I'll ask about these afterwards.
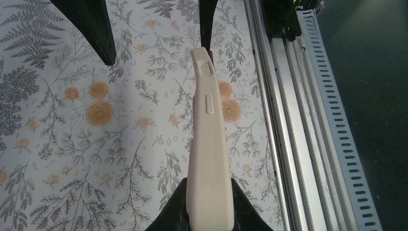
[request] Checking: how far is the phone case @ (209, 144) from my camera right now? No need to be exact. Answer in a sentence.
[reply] The camera is 82 mm from the phone case @ (209, 144).
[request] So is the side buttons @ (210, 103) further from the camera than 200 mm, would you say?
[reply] No
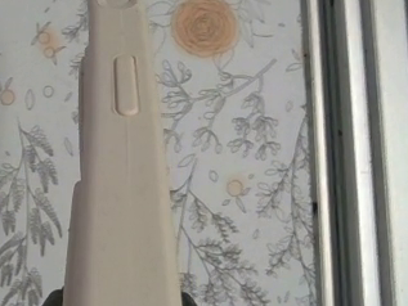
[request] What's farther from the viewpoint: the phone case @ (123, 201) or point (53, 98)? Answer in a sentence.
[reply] Point (53, 98) is farther.
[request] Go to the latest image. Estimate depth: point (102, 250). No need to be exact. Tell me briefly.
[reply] Roughly 76 mm.
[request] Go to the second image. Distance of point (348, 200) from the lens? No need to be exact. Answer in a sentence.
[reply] I'd say 337 mm.
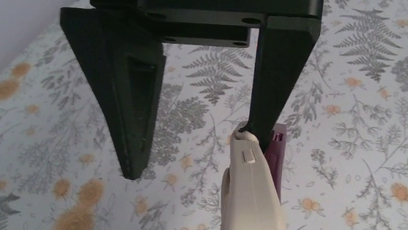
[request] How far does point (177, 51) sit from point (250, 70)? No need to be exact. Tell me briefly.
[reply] roughly 121 mm
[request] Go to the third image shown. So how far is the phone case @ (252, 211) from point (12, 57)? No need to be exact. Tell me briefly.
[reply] Straight line: 594 mm.
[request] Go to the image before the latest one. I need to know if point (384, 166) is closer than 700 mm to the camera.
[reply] Yes
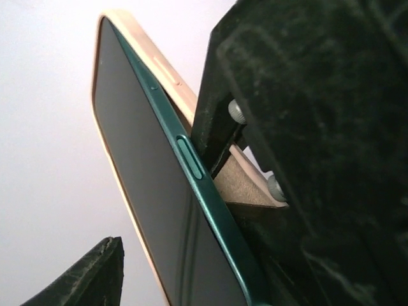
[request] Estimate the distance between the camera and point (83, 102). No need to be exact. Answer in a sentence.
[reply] The depth is 419 mm.
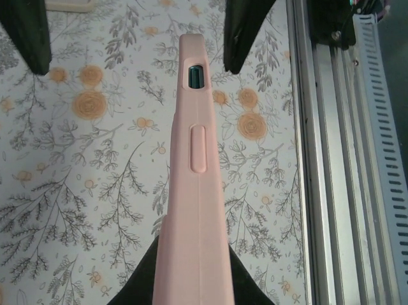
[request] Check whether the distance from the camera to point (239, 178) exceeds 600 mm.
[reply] No
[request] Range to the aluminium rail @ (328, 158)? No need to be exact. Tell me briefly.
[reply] 369 mm or so.
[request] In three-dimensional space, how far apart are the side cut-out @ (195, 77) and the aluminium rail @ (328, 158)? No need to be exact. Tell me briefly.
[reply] 317 mm
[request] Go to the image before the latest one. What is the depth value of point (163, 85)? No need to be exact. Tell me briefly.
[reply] 108 mm or so.
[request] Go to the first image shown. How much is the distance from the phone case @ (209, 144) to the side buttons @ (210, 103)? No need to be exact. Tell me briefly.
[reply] Somewhere around 24 mm.
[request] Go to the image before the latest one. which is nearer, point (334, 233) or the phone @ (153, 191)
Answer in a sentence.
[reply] Point (334, 233) is closer to the camera.
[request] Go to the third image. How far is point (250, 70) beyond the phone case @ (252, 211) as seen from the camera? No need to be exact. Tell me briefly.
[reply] 391 mm behind.
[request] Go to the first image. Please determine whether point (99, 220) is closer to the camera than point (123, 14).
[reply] Yes
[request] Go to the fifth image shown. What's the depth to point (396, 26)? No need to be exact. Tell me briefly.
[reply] Roughly 478 mm.
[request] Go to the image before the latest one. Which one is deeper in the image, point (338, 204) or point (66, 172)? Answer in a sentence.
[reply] That would be point (66, 172).
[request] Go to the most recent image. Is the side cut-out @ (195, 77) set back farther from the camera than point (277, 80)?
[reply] No
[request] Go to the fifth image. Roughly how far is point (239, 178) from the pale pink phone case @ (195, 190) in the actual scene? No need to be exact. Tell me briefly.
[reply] Approximately 276 mm.
